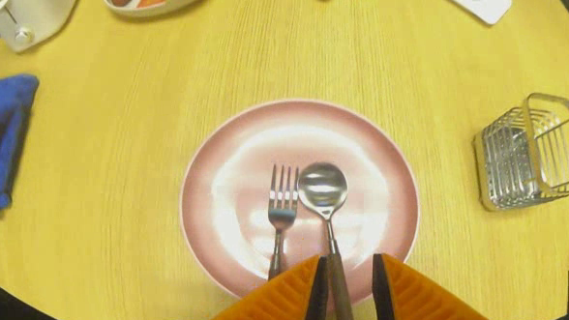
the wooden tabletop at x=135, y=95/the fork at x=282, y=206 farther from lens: The wooden tabletop.
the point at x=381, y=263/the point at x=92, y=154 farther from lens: The point at x=92, y=154.
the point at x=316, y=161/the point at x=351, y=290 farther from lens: The point at x=316, y=161.
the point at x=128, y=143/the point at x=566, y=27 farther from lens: The point at x=566, y=27.
